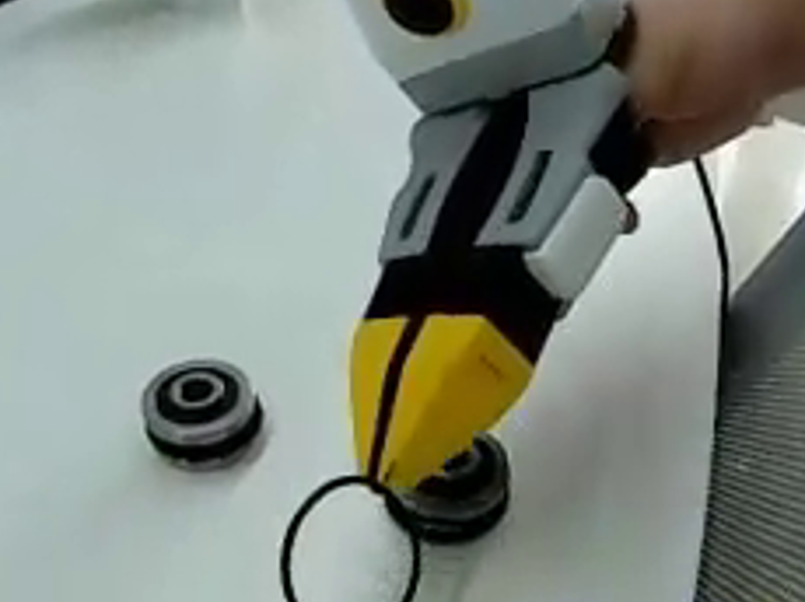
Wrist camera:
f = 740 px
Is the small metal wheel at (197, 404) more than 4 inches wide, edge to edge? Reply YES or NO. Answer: NO
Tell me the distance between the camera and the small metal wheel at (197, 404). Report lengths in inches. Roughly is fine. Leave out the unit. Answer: 10
